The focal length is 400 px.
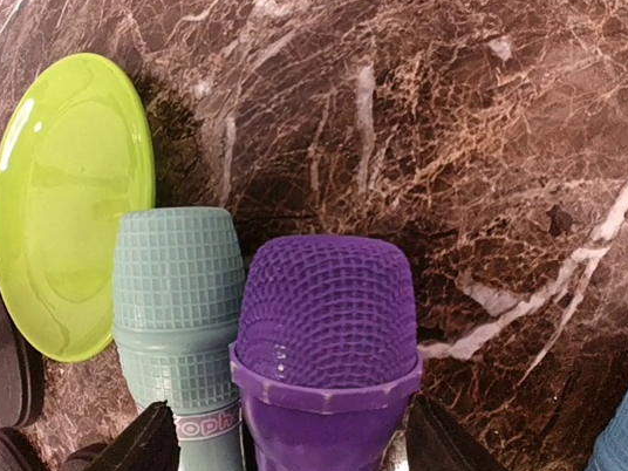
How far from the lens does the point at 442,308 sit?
115 millimetres

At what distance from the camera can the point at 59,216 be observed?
17.9 centimetres

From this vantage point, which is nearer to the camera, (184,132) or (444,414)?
(444,414)

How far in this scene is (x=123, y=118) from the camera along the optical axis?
15.5cm

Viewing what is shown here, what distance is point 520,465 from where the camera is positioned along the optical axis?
103mm

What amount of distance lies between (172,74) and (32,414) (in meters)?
0.221

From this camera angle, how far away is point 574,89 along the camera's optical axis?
0.322ft

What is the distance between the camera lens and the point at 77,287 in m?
0.172

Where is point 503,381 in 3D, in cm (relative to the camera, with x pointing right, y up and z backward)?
(5.7, -4.4, -10.7)

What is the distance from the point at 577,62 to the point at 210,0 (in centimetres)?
14.4

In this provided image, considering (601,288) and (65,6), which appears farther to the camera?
(65,6)

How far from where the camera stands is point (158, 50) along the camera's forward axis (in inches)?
6.26

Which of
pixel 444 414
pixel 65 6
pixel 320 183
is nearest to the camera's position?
pixel 444 414

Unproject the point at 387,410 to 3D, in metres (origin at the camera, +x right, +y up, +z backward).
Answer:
(0.017, -0.040, -0.084)

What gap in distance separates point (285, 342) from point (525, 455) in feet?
0.294

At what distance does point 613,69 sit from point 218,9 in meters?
0.150

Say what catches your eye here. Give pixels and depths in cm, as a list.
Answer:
- purple microphone (326, 314): 8.3 cm

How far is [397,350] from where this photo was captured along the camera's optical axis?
8.5 cm
